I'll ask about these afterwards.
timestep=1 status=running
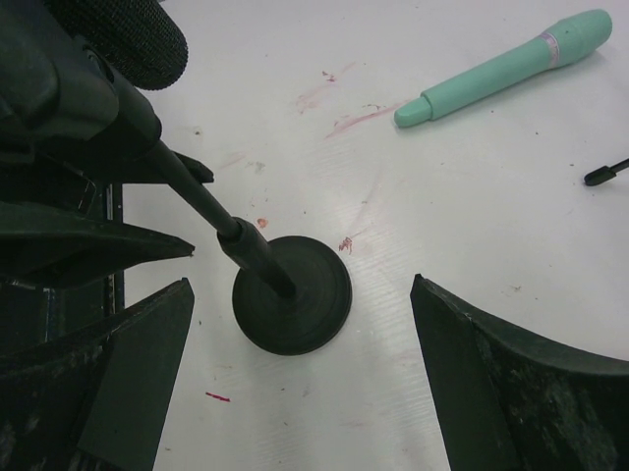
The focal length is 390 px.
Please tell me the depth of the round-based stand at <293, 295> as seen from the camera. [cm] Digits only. 34.7
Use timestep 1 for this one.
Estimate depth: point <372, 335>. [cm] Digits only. 33.0
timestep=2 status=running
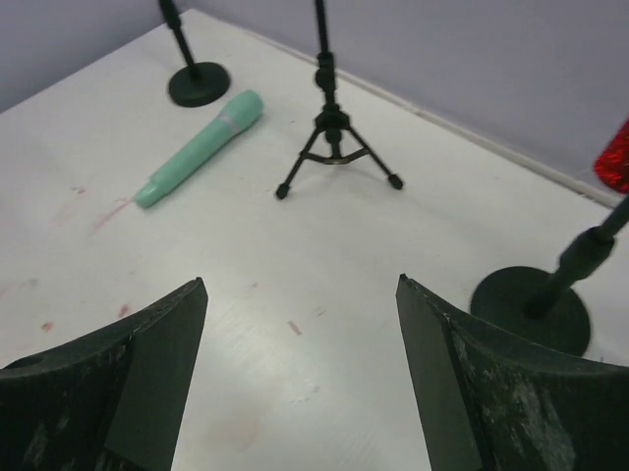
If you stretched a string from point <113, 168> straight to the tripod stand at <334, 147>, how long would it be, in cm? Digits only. 34.6
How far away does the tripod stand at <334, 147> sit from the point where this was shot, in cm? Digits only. 48.1
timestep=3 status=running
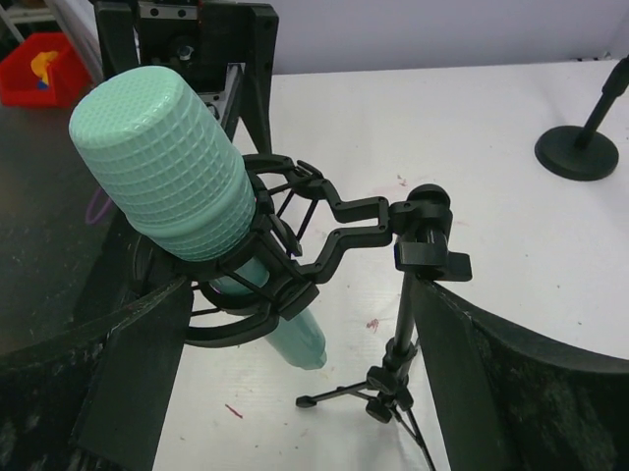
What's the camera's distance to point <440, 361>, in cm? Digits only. 11.7
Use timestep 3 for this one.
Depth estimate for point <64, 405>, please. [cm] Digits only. 7.4
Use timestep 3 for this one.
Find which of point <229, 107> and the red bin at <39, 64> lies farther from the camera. red bin at <39, 64>
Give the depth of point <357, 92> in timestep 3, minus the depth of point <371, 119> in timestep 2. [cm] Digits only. 15.2
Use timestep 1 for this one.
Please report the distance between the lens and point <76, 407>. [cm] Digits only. 7.7
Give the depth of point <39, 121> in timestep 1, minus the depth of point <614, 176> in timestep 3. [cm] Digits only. -45.1
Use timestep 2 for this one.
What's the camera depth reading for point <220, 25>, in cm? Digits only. 78.2
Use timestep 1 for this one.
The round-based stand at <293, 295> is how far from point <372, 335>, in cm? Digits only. 7.8
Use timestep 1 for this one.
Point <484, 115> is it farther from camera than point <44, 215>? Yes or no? yes
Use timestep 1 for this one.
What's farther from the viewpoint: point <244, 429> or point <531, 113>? point <531, 113>
